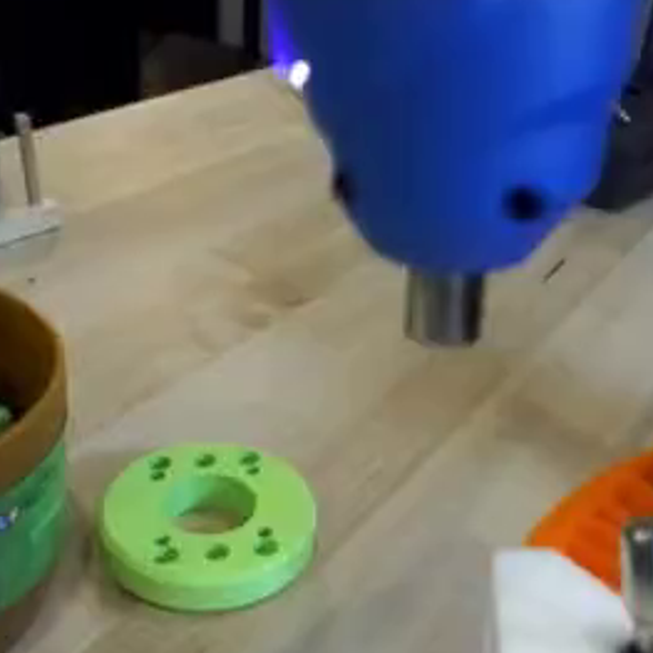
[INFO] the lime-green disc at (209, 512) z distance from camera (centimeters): 39.9
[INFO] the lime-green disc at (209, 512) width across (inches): 3.3
